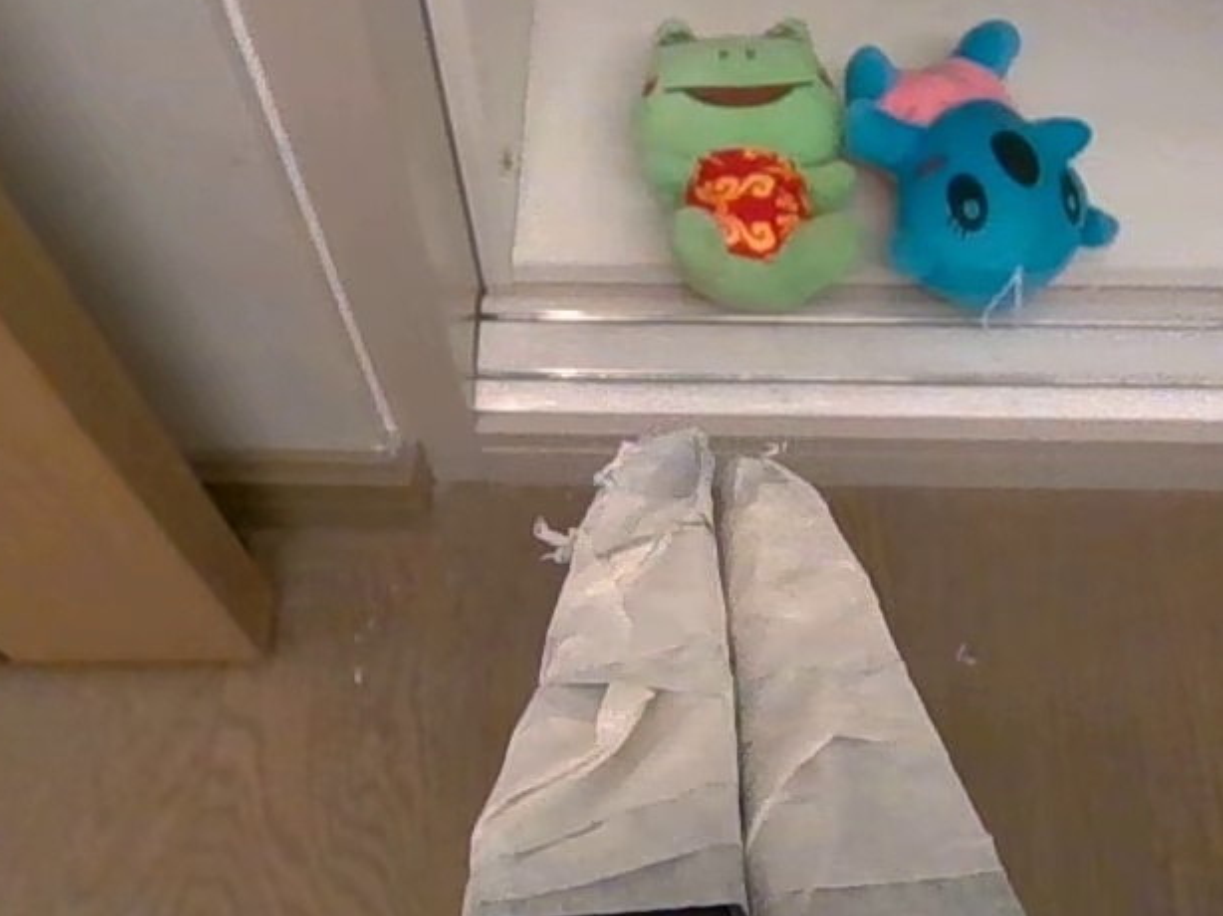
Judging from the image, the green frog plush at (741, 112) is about 16.8 centimeters long.
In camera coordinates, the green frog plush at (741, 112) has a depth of 74.0 centimeters.
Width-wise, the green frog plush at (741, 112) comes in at 11.1 centimeters.
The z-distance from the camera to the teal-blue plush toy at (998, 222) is 69.5 centimeters.
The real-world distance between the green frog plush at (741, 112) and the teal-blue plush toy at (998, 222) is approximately 15.8 centimeters.
